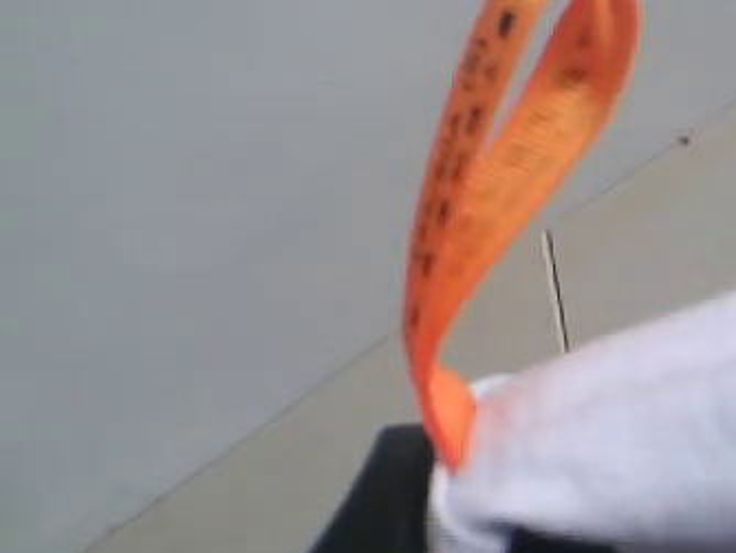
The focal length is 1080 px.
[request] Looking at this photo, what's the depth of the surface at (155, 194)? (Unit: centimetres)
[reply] 66.7
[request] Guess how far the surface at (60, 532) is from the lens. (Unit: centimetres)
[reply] 98.1
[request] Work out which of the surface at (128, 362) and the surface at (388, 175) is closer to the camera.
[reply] surface at (388, 175)
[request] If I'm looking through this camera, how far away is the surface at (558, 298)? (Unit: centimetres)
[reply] 73.1
